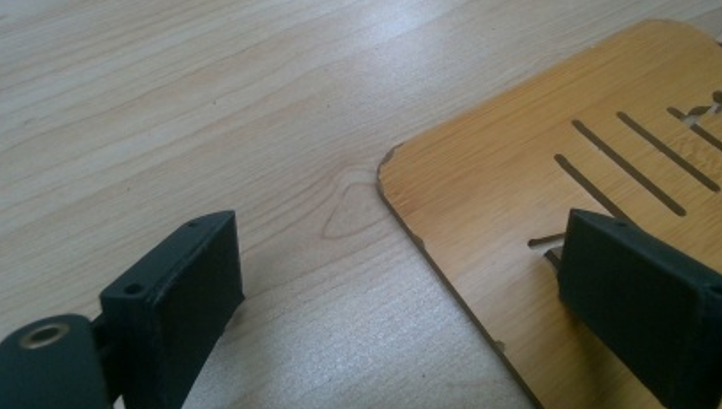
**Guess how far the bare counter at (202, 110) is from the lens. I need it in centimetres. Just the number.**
13.8

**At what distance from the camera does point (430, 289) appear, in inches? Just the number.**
4.1

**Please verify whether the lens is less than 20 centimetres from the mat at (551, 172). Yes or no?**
yes

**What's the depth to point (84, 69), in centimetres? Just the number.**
15.1

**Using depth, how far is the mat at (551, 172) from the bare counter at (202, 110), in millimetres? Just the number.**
120

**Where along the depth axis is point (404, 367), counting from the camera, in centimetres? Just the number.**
9.4

